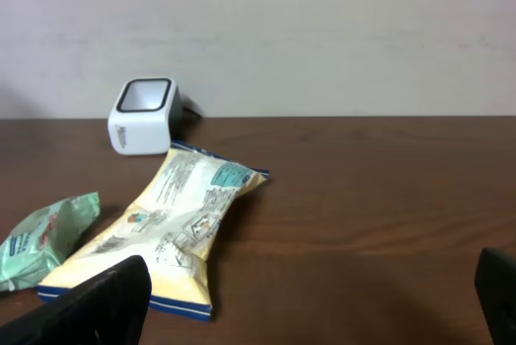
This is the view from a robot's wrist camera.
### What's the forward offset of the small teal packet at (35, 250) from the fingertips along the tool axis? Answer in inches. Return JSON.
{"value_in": 5.7}

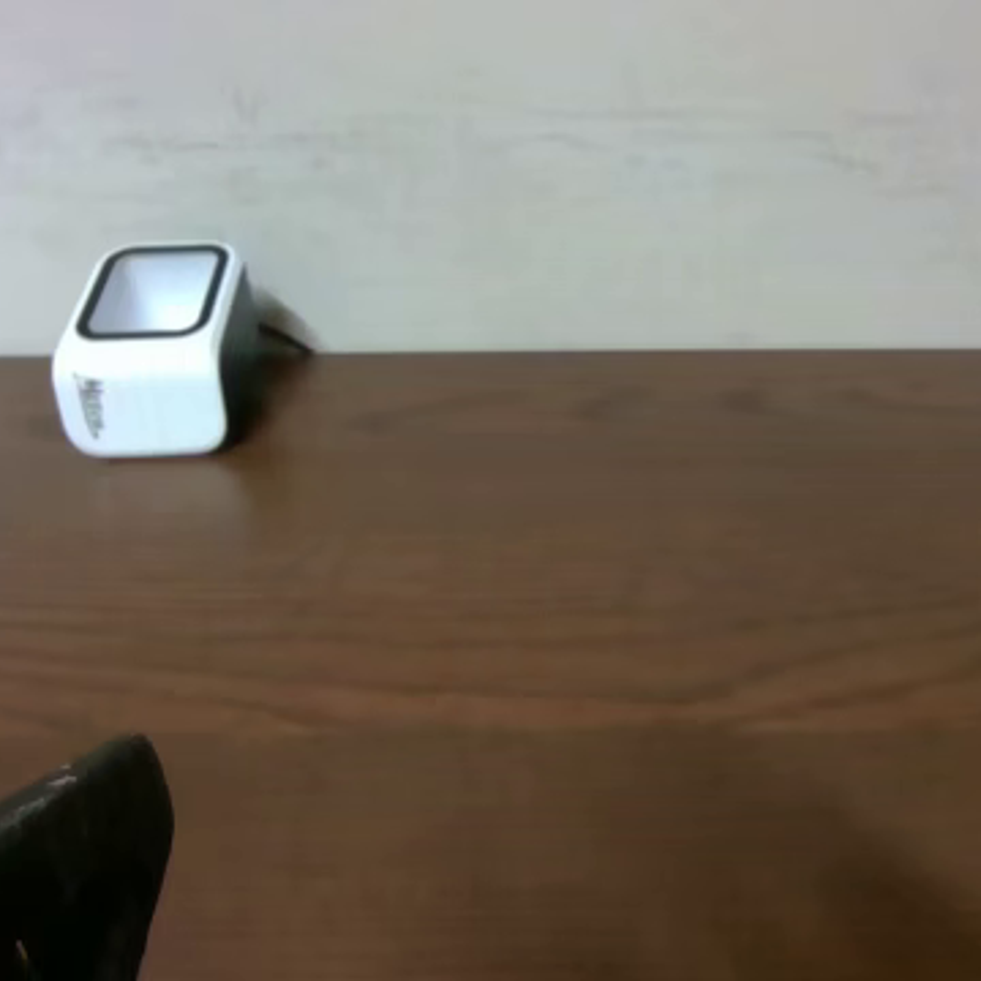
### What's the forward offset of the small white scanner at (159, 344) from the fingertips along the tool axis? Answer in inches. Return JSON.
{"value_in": 14.9}

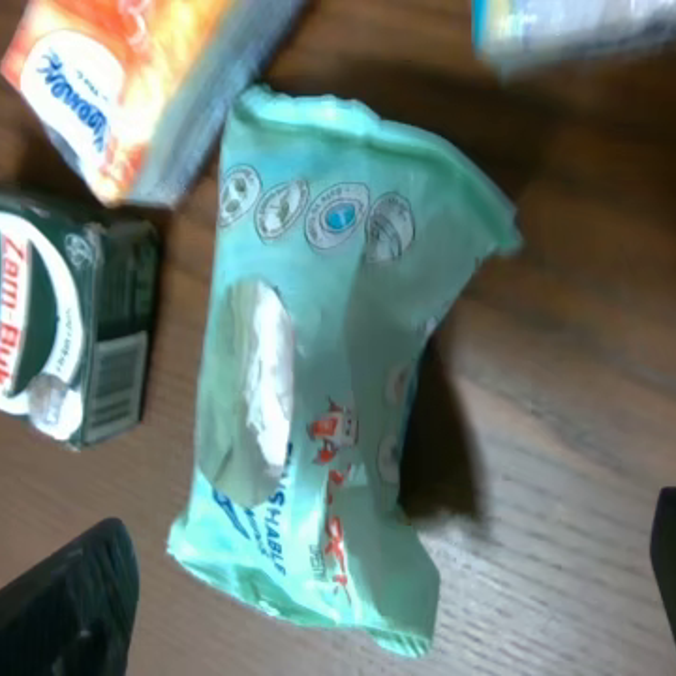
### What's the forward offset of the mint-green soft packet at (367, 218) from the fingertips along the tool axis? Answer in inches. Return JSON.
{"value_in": 1.5}

